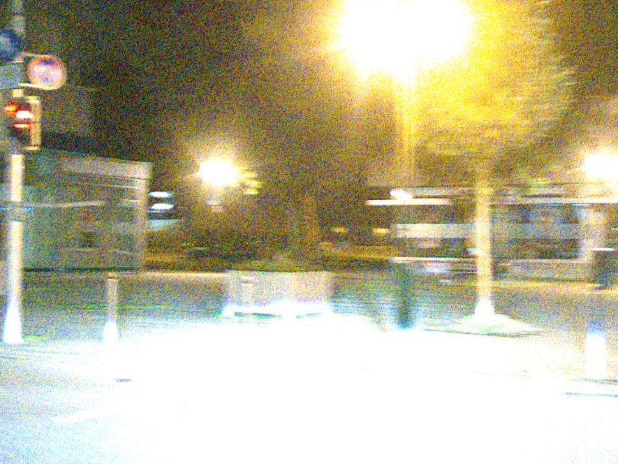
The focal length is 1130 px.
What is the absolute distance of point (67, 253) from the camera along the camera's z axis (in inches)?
1350

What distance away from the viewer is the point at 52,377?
11.3 m

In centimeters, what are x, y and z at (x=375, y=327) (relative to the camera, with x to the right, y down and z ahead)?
(98, 133, 1648)

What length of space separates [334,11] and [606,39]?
27.6 feet

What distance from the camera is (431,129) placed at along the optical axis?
54.2 ft

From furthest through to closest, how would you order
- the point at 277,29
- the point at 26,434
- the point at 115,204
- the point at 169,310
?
the point at 115,204
the point at 277,29
the point at 169,310
the point at 26,434

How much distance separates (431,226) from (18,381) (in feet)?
106

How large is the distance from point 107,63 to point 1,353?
5748 centimetres

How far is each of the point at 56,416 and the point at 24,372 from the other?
2536mm

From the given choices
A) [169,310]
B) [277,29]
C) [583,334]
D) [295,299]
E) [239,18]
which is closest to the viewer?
[583,334]

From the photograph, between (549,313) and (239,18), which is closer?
(549,313)

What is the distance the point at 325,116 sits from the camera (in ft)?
131

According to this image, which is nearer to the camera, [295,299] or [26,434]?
[26,434]

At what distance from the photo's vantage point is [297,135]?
36.2 m

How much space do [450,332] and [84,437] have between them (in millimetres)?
8670

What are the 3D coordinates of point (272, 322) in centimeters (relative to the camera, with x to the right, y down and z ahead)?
(-55, 131, 1706)

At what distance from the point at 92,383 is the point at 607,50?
30335mm

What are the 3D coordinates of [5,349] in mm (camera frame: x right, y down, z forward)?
(-3568, 1316, 13300)

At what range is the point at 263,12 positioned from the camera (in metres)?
33.5

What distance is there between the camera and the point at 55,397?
33.3ft

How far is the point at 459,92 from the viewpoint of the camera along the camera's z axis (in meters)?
16.2

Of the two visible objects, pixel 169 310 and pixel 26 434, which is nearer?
pixel 26 434

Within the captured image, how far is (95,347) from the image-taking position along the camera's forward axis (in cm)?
1340
